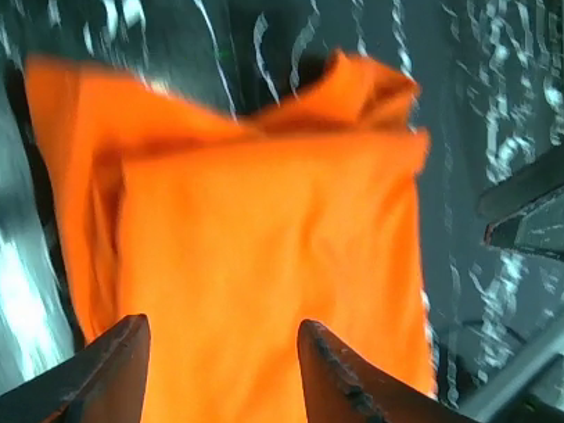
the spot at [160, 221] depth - 20 cm
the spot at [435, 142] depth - 39 cm
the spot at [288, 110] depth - 28 cm
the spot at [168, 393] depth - 23 cm
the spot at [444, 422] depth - 8 cm
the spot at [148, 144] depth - 21 cm
